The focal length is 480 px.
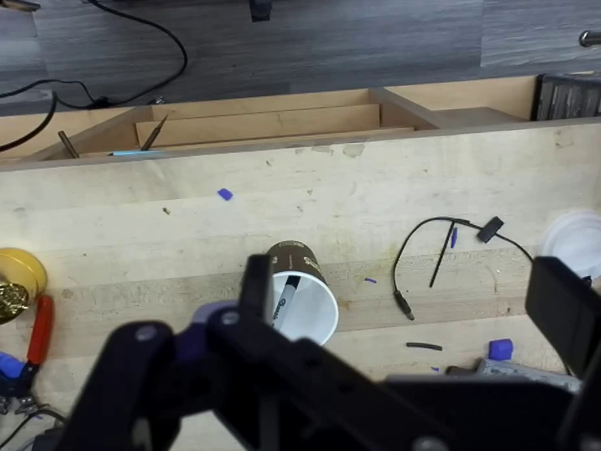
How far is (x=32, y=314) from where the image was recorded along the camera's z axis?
21.69 inches

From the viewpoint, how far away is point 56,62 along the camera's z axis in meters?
1.311

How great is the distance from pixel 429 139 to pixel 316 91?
923mm

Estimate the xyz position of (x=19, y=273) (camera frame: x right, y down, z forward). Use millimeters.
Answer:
(-287, 49, 494)

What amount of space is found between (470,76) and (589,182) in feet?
3.116

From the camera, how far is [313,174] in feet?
1.654

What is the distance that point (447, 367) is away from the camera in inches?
23.64

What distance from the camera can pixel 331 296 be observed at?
0.436m

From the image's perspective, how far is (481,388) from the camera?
0.094 meters

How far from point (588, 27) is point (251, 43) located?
3.137 ft

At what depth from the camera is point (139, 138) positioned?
112.0 centimetres

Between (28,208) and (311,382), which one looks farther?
(28,208)

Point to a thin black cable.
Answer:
[401, 248]

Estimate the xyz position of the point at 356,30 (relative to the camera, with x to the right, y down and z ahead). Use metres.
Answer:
(0.156, -0.538, 1.311)

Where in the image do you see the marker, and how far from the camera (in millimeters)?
[285,302], 473 millimeters

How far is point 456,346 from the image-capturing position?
23.21 inches

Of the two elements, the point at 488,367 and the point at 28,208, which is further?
the point at 488,367

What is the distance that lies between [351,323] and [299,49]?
96.8 cm
